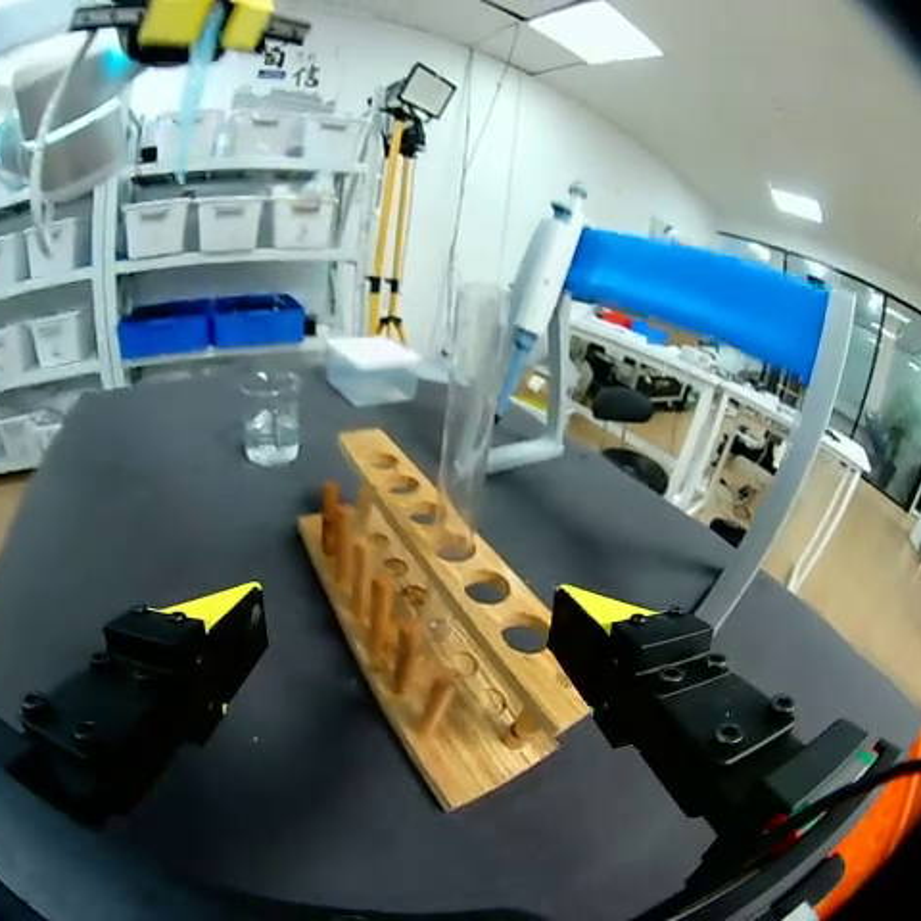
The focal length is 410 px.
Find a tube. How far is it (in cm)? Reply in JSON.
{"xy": [482, 307], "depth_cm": 14.7}
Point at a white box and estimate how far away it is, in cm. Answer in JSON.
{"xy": [231, 219], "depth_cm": 131.4}
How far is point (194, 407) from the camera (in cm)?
51.9
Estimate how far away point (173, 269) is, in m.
1.757
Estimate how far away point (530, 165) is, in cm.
239.8
